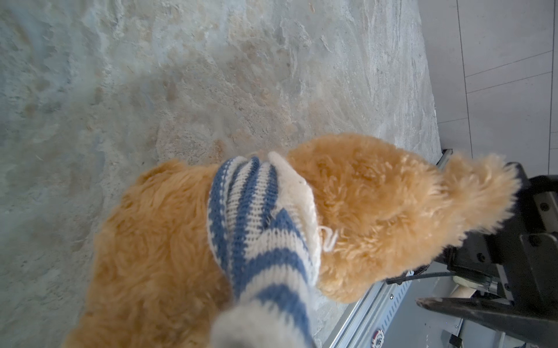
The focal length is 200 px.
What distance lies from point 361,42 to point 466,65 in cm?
35.8

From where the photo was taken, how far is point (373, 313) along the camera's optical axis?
1.225ft

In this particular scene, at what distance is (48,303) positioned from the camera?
13.8 cm

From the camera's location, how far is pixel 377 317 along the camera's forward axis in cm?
38.0

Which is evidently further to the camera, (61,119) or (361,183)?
(61,119)

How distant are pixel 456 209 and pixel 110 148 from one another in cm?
22.9

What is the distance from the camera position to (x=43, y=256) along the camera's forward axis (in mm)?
136

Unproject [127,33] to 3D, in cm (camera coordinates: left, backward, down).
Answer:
(11.3, -15.6, -11.4)

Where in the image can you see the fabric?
(256,216)

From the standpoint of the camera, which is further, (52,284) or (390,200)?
(52,284)

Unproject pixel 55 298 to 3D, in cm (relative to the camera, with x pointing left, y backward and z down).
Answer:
(15.4, -14.0, 7.6)

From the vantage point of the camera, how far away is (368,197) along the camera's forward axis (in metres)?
0.095

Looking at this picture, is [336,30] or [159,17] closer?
[159,17]

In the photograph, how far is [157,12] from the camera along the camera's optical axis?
0.544ft

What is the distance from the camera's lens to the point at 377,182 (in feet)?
0.315

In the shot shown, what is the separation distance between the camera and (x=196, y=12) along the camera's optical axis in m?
0.182

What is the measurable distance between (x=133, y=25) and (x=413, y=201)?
9.07 inches

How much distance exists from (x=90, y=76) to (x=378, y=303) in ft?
1.674
